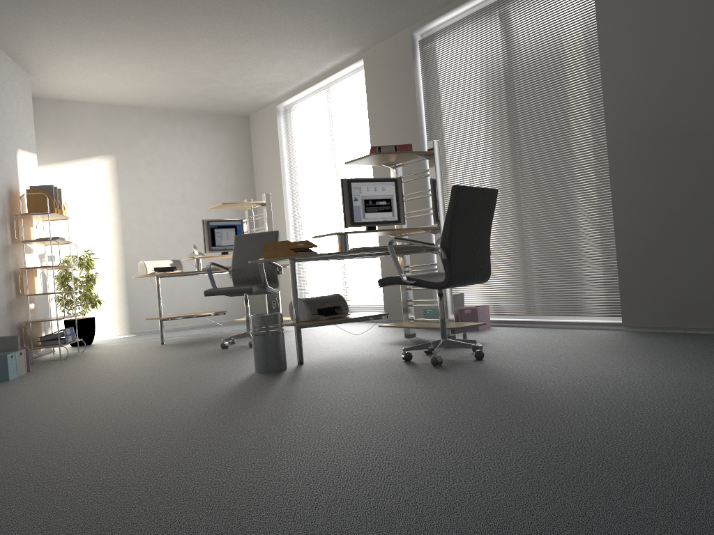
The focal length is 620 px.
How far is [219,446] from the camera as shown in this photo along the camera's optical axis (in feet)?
7.50

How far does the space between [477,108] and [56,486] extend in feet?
15.5

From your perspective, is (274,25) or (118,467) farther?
(274,25)

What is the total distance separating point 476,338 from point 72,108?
19.3ft

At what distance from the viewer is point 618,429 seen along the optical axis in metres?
2.08

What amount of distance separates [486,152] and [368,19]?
5.71 ft

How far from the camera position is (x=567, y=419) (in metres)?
2.26

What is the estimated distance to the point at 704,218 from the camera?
4.04 metres

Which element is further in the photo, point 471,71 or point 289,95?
point 289,95

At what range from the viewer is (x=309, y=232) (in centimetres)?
807

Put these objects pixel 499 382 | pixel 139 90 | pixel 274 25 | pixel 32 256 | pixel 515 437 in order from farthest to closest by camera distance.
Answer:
pixel 139 90 > pixel 32 256 > pixel 274 25 > pixel 499 382 > pixel 515 437

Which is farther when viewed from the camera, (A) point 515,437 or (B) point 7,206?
(B) point 7,206

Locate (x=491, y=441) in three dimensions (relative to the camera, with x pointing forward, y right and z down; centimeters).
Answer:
(206, 45, 58)

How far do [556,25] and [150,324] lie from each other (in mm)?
5963

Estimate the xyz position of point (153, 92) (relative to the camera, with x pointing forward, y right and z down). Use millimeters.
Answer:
(7624, -2515, -2154)

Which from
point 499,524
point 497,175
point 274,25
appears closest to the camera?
point 499,524

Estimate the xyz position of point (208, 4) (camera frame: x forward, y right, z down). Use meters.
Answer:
(5.32, -1.28, -2.26)

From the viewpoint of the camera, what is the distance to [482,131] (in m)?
5.61

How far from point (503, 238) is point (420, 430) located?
349cm

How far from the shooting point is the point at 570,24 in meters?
4.82

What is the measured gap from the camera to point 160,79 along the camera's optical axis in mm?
7159

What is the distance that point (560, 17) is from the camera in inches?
192

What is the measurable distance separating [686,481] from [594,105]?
3716mm
